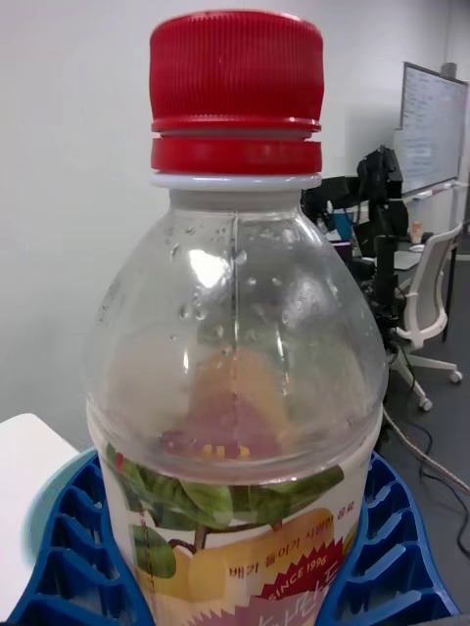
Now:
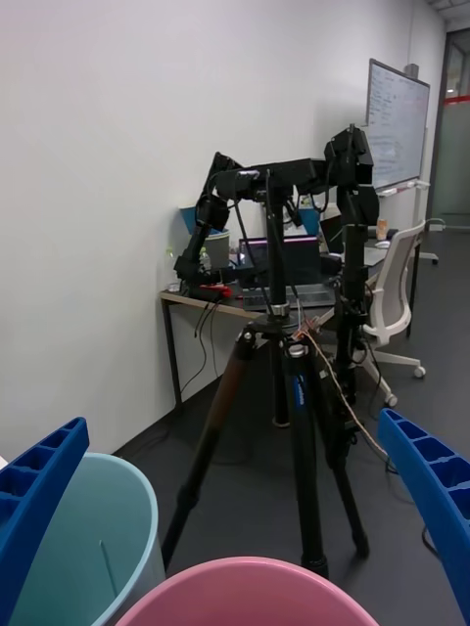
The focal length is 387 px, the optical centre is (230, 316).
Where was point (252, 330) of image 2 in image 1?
moved
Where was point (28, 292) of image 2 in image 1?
[79, 297]
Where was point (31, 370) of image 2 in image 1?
[80, 368]
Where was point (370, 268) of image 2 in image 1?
[403, 272]
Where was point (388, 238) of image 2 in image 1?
[423, 241]
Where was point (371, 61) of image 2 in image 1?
[405, 64]
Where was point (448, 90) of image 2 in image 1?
out of view
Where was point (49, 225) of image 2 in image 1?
[97, 234]
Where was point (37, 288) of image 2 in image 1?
[86, 292]
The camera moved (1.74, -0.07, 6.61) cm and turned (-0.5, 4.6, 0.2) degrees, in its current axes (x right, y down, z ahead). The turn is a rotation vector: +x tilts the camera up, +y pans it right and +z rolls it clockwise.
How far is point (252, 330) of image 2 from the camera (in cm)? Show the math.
Same point in image 1: it moved, so can't triangulate
Estimated depth ≈ 74.8 cm
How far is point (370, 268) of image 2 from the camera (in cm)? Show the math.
Same point in image 1: (403, 272)
Lens distortion: small
With the camera's turn undone = (403, 272) rotated by (0.5, -4.6, -0.2) degrees = (367, 269)
Parallax in x = 367 − 370 = -3 px, too small to triangulate
Estimated depth ≈ 197.0 cm
